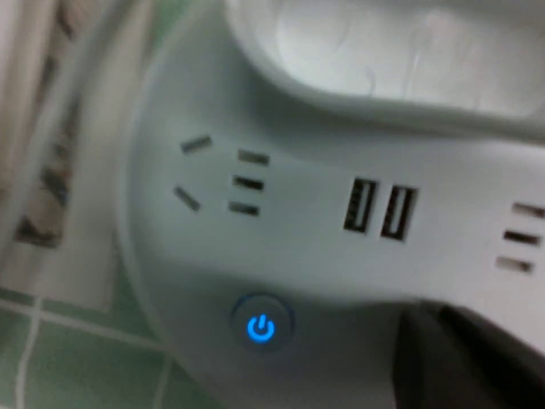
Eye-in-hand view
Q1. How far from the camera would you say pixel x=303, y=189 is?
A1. About 12.3 centimeters.

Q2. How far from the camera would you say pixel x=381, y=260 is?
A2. About 12.3 centimeters.

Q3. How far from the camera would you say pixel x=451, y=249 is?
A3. About 12.1 centimeters.

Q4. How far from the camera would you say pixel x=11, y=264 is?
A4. About 16.1 centimeters.

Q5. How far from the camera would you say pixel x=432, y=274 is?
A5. About 12.3 centimeters.

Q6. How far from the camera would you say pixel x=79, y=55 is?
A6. About 13.6 centimeters.

